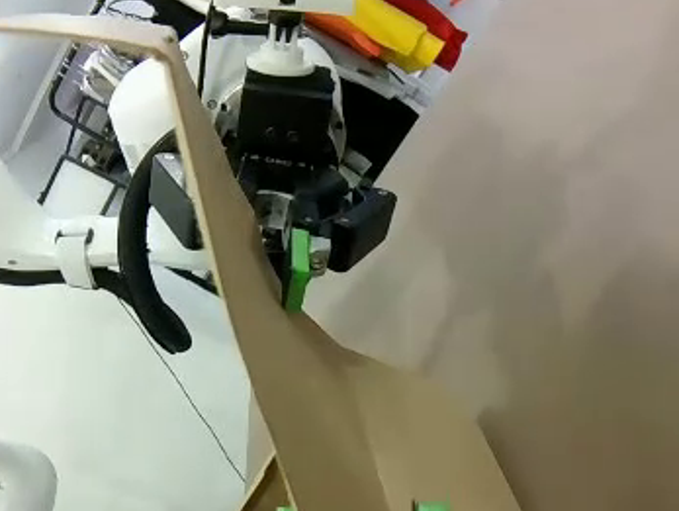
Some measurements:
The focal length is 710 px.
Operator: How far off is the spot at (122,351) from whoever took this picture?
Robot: roughly 181.2 cm
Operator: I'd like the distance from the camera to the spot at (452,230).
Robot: roughly 55.6 cm
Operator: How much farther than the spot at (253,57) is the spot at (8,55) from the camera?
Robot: roughly 393.9 cm
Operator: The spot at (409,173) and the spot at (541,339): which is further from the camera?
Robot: the spot at (409,173)
